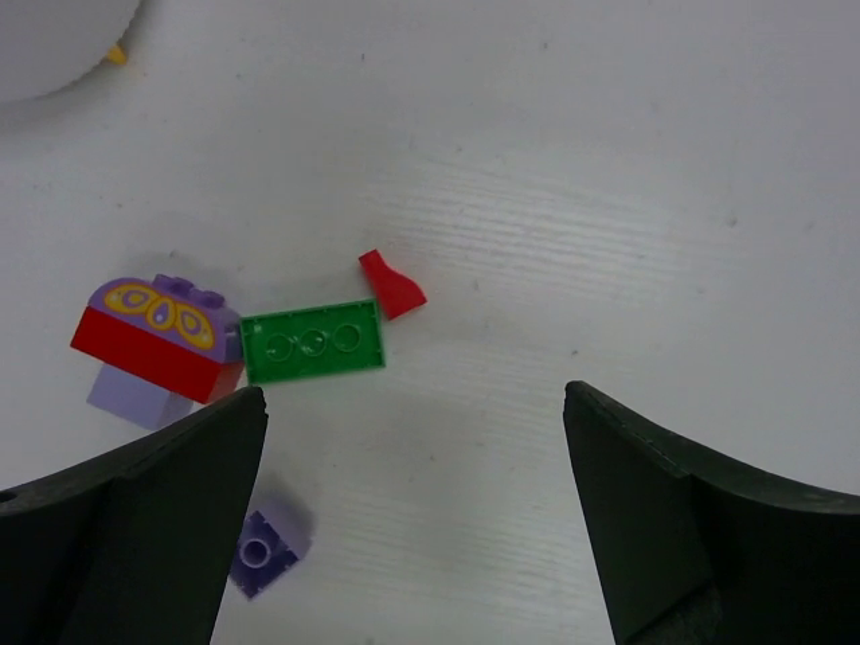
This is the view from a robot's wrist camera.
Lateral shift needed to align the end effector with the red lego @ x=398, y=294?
Left: 10 mm.
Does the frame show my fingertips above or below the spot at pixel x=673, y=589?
Above.
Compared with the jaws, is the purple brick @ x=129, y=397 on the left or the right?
Left.
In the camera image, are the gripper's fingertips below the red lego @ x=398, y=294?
Yes.
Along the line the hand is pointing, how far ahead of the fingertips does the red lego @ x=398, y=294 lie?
Around 84 mm.
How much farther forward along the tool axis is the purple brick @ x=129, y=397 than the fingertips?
Around 39 mm.
